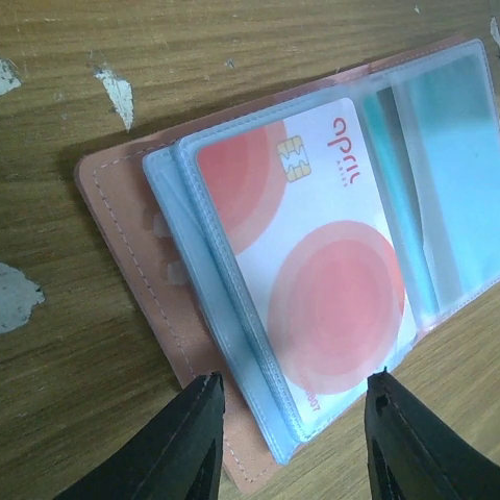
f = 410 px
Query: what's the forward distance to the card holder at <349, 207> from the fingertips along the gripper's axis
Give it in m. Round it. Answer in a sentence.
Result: That'd be 0.05 metres.
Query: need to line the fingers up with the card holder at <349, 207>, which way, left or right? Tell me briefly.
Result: Right, as far as I can tell.
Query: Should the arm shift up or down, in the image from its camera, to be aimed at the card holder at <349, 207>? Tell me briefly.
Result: Up, in its own frame.
